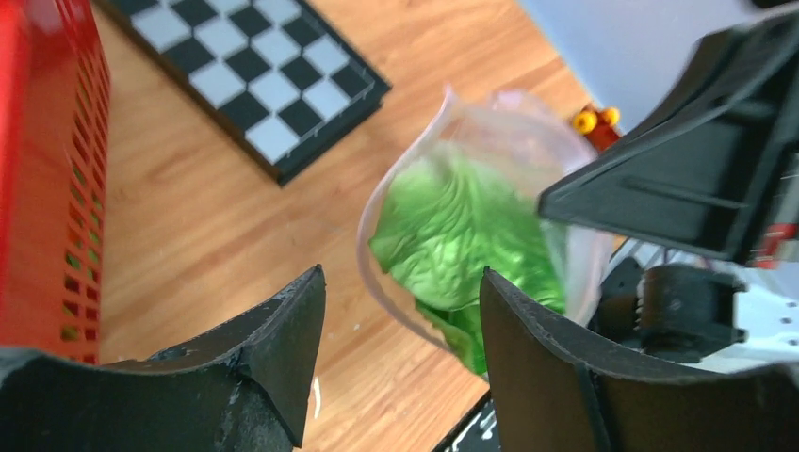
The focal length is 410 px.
the red basket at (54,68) lateral side relative to the gripper:
Left.
